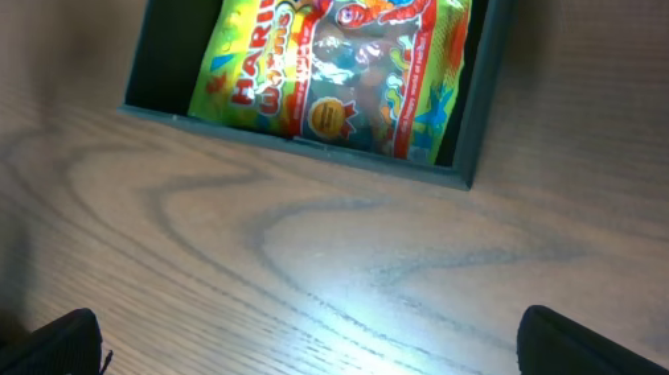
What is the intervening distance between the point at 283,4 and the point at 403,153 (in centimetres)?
12.9

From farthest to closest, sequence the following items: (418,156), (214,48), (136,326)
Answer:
(136,326), (214,48), (418,156)

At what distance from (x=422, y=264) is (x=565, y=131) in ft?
0.353

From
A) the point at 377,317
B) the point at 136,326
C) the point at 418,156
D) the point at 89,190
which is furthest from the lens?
the point at 89,190

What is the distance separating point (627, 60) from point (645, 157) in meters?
0.052

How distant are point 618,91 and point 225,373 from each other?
0.297 m

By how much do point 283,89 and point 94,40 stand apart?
0.711 feet

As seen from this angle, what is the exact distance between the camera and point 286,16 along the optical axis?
275 mm

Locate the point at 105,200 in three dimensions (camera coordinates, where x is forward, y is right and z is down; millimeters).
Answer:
(349, -194, 11)

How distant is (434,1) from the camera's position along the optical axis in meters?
0.243

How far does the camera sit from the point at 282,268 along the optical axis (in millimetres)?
290

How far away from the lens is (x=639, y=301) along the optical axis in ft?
0.737

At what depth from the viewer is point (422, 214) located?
26.3cm

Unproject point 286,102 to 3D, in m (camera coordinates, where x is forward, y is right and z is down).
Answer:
(0.276, -0.032, -0.055)

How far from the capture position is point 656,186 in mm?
226

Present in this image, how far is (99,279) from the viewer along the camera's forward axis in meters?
0.344

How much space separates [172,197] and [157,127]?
0.195 feet

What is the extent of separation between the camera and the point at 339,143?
268 millimetres

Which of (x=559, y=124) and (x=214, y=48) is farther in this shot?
(x=214, y=48)

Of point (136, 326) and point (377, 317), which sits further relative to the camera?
point (136, 326)

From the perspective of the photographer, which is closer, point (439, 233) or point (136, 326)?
point (439, 233)

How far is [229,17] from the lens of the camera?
305 millimetres

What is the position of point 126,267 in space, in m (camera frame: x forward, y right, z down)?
(0.336, -0.169, 0.065)
